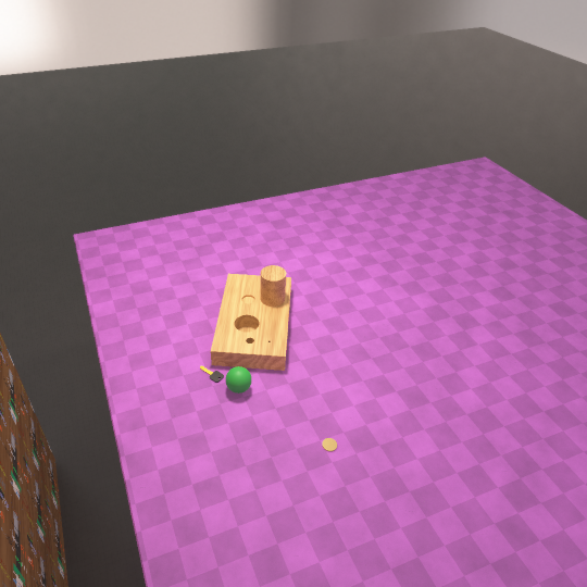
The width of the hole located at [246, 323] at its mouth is 45 millimeters.
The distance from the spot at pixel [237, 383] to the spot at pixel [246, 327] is 159 millimeters.
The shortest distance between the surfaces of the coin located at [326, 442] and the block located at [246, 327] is 148 millimeters.
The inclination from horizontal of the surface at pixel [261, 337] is 0 degrees.
